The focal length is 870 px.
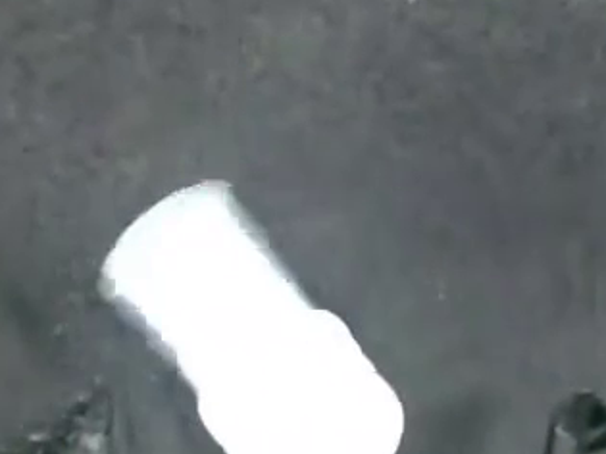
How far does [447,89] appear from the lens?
0.122 meters

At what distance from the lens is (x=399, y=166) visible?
12.6 cm

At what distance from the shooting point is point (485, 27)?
119 millimetres

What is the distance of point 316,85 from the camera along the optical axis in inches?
4.64

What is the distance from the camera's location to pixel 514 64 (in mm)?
123

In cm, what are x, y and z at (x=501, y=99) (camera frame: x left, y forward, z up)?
(-2.7, 12.5, 1.7)

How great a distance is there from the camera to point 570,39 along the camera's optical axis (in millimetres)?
123

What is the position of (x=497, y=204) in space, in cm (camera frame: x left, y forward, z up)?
(-2.8, 13.3, 0.3)

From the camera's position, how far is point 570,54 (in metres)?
0.124

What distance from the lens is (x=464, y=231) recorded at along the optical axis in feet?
0.441

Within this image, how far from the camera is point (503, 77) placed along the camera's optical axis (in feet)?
0.405

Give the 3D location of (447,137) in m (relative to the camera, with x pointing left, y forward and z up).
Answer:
(-0.020, 0.126, 0.012)
